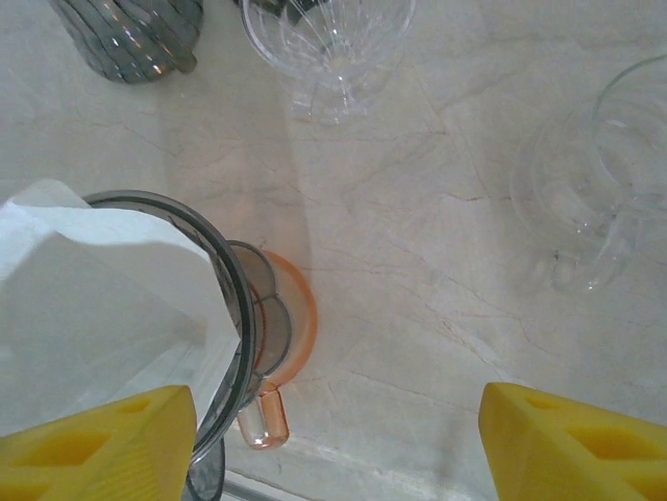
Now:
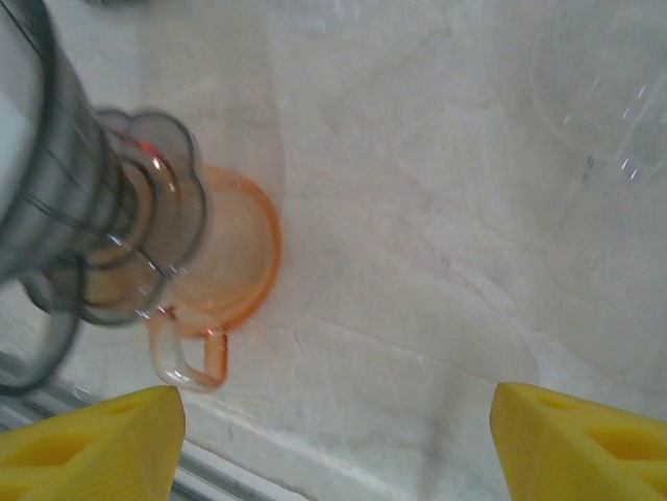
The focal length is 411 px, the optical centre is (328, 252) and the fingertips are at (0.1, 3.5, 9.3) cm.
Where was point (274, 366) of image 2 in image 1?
[313, 411]
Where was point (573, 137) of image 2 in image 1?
[542, 229]
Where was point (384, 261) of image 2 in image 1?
[398, 325]
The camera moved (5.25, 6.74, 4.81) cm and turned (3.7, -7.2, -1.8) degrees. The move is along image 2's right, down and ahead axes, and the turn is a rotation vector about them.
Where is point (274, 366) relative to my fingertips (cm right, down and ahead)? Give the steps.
In image 1: (313, 411)
Lens distortion: small
Corrected for the turn = (313, 411) rotated by (-3.7, 7.2, 1.8) degrees = (359, 443)
Parallax in x = 359 - 274 = 85 px
Pixels from centre = 359 - 328 = 31 px
Depth = (focal length * move right - pixels from centre * move ahead) / parallax = (411 * 5.25 - 31 * 4.81) / 85 = (2157.75 - 149.11) / 85 = 2008.64 / 85 = 23.6 cm
Right of the camera = (x - centre x) * depth / focal length = (274 - 328) * 23.6 / 411 = -3.1 cm
Down from the camera = (y - centre y) * depth / focal length = (366 - 252) * 23.6 / 411 = 6.5 cm
Offset = (right, down, depth) - fingertips = (-3.1, 6.5, 23.6) - (0.1, 3.5, 9.3) = (-3.2, 3.0, 14.3) cm
Would the fingertips close on that exact spot? no
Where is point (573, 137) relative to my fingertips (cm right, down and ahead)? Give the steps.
In image 1: (542, 229)
Lens distortion: small
Corrected for the turn = (542, 229) rotated by (-3.7, 7.2, 1.8) degrees = (613, 263)
Parallax in y = 263 - 137 = 126 px
Pixels from centre = 263 - 252 = 11 px
Depth = (focal length * move down - pixels from centre * move ahead) / parallax = (411 * 6.74 - 11 * 4.81) / 126 = (2770.14 - 52.91) / 126 = 2717.23 / 126 = 21.6 cm
Right of the camera = (x - centre x) * depth / focal length = (573 - 328) * 21.6 / 411 = 12.9 cm
Down from the camera = (y - centre y) * depth / focal length = (137 - 252) * 21.6 / 411 = -6.0 cm
Offset = (right, down, depth) - fingertips = (12.9, -6.0, 21.6) - (0.1, 3.5, 9.3) = (12.8, -9.5, 12.3) cm
Would the fingertips close on that exact spot? no
